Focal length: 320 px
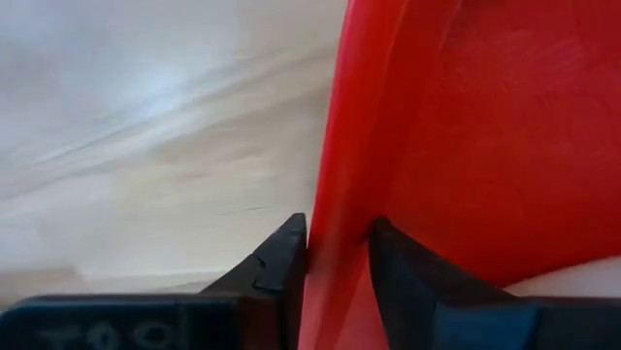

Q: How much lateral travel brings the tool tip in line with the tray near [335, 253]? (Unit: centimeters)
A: Left: 0.3 centimetres
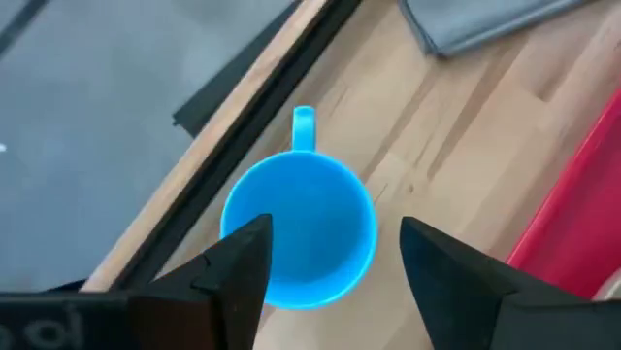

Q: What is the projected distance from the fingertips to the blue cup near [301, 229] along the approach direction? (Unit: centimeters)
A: 8.2 centimetres
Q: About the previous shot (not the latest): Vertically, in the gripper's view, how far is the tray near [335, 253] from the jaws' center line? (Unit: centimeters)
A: Down: 0.4 centimetres
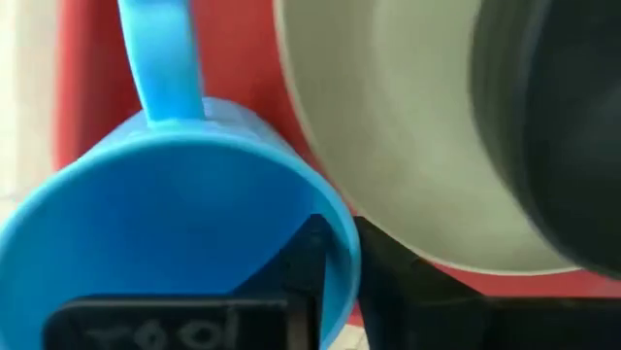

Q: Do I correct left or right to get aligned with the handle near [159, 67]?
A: Left
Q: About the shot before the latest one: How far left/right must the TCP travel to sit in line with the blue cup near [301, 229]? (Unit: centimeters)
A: Left: 1.7 centimetres
